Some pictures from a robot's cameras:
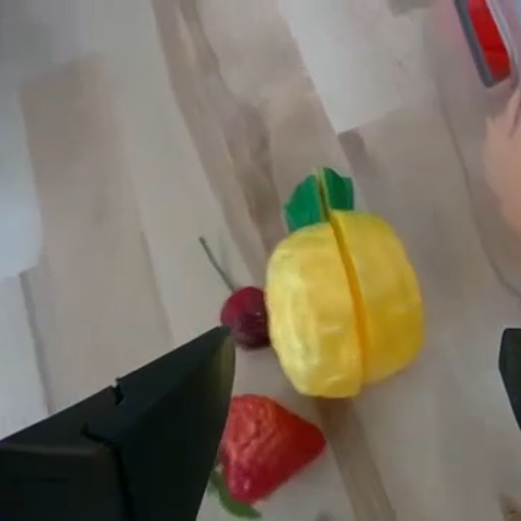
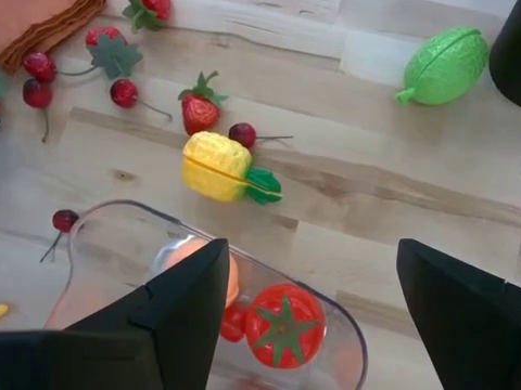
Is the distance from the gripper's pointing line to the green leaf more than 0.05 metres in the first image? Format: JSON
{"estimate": false}
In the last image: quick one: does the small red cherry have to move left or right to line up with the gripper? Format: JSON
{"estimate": "right"}
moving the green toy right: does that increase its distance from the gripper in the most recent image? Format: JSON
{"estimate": true}
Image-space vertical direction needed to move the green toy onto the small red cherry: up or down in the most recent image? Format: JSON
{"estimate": "down"}
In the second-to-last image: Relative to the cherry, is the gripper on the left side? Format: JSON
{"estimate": false}
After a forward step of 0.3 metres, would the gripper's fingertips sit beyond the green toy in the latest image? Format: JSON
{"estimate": true}
